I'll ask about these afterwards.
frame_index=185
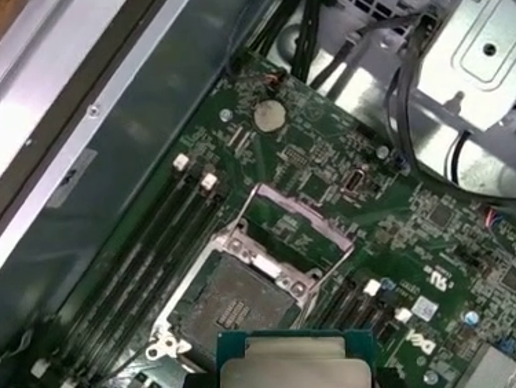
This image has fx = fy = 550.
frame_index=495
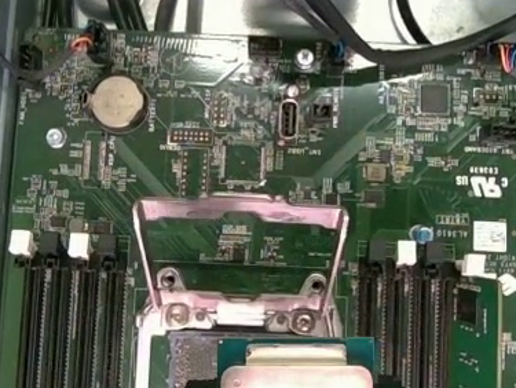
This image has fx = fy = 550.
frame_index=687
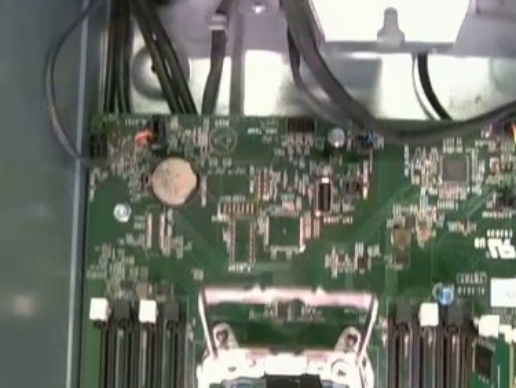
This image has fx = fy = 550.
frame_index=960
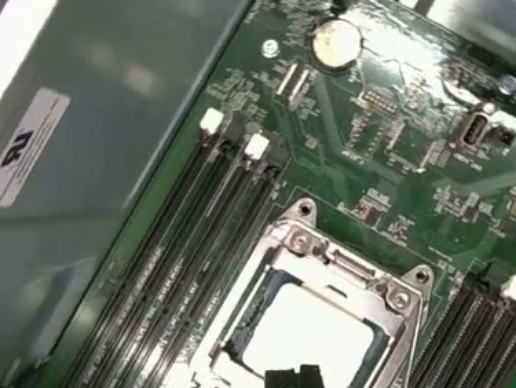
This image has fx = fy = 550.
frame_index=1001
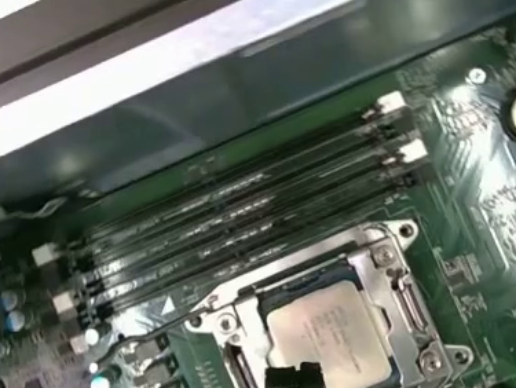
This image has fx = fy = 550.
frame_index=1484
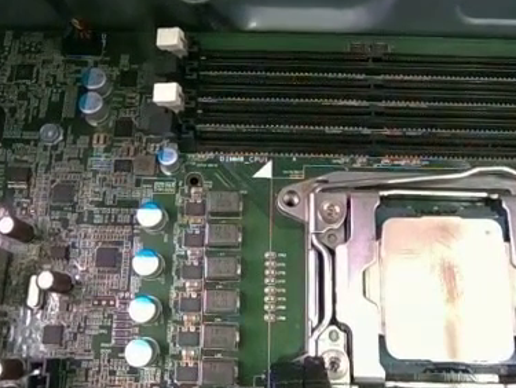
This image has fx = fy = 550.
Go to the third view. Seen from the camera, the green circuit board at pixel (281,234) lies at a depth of 24.0 cm.
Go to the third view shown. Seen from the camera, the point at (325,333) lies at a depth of 23.8 cm.
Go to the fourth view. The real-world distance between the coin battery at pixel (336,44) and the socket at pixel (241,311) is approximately 11.6 cm.
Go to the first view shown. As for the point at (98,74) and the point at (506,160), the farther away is the point at (506,160).
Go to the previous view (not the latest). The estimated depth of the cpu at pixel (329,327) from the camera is 21.7 cm.
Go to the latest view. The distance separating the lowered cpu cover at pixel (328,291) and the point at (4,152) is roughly 11.6 cm.
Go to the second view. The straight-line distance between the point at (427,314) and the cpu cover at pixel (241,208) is 7.9 cm.
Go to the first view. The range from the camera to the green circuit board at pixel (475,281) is 33.5 cm.
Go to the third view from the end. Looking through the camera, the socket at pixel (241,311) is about 22.4 cm away.
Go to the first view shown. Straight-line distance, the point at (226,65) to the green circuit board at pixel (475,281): 20.0 cm.
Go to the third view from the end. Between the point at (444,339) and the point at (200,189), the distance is 11.7 cm.
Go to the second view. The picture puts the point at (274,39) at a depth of 21.0 cm.
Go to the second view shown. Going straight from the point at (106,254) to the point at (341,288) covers 8.7 cm.
